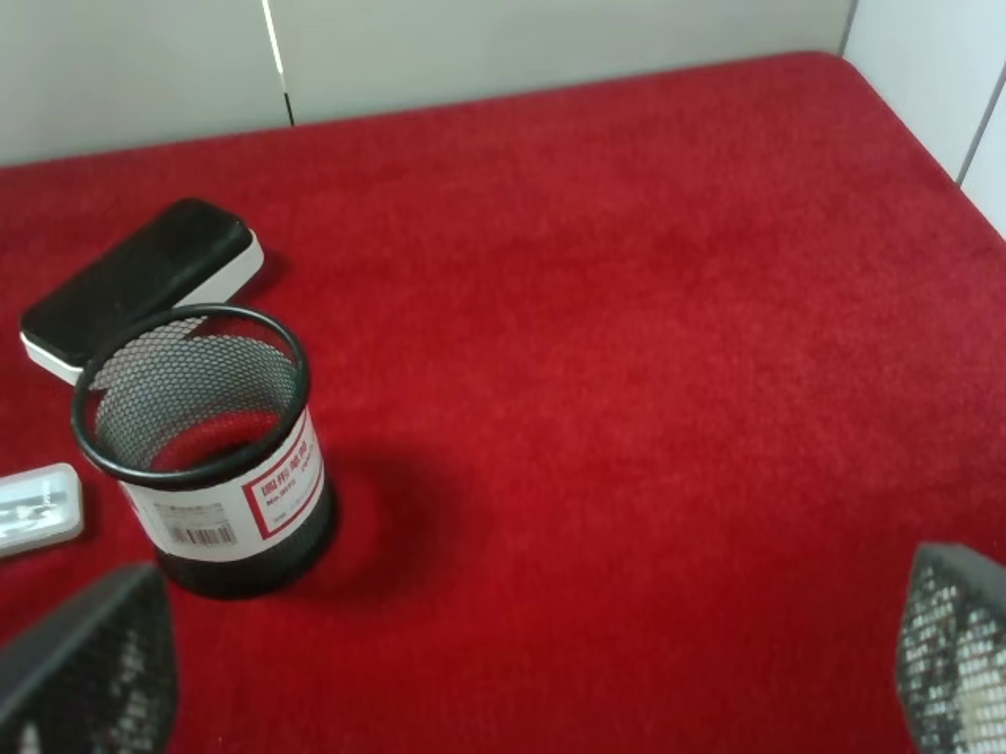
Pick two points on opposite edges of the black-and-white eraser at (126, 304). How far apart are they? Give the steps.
Real span ~ 12.9 cm
Endpoints: (41, 367), (243, 221)
Span in pixels = sqrt((243 - 41)**2 + (367 - 221)**2) = 249 px
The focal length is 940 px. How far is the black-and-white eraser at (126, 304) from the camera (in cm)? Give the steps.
Depth = focal length * real span / span in pixels = 940 * 12.9 / 249 = 48.7 cm
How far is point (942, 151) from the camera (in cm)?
59.3
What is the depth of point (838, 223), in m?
0.557
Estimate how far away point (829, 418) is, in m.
0.462
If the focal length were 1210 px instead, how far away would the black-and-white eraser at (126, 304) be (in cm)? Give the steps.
Depth = focal length * real span / span in pixels = 1210 * 12.9 / 249 = 62.7 cm
